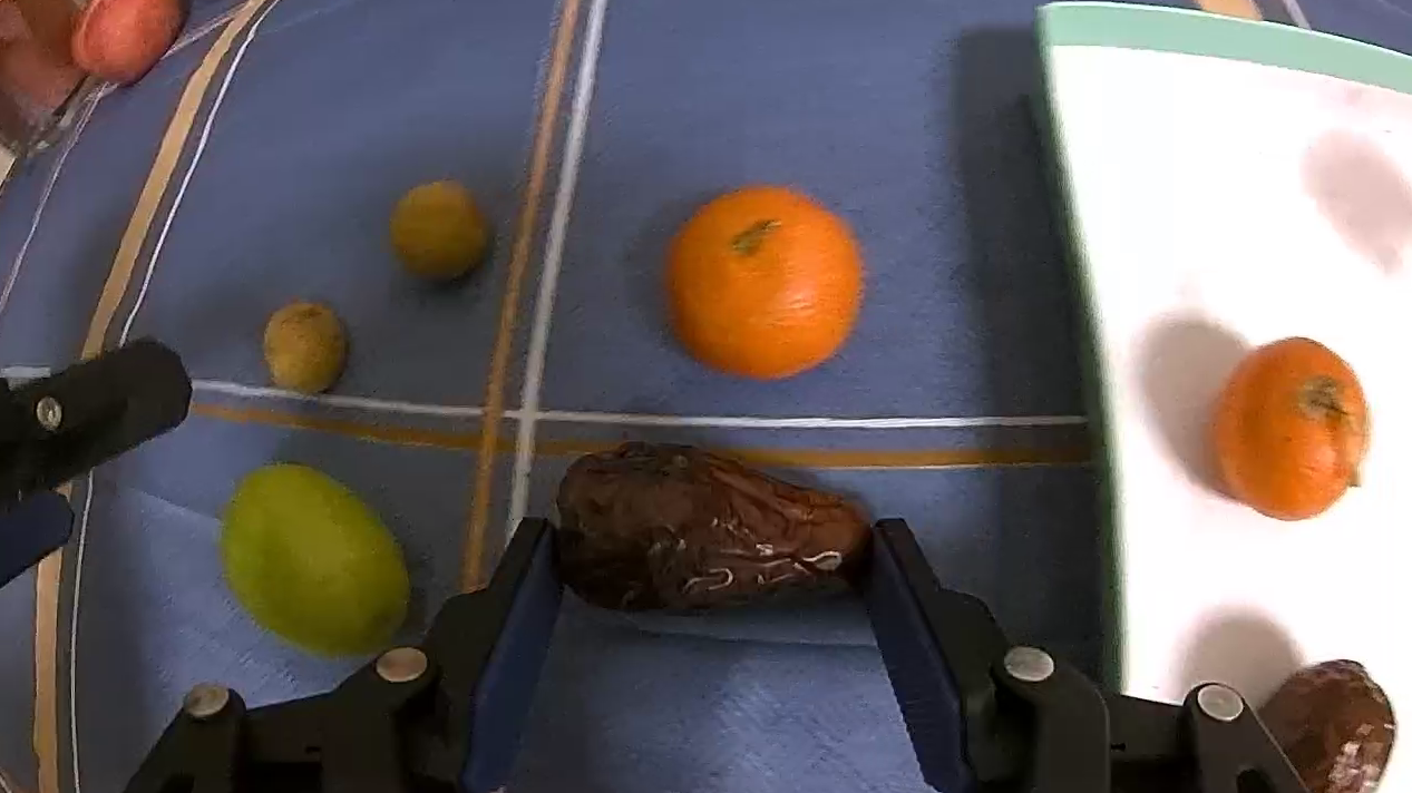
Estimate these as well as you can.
1. If the picture were gradually cropped from its left side, which of the wrinkled brown date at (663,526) or the green fruit at (310,560) would survive longer?
the wrinkled brown date
2. A robot computes the horizontal offset from the green fruit at (310,560) to the wrinkled brown date in image pixels, with x increasing rightward. Is that offset positive or negative?
positive
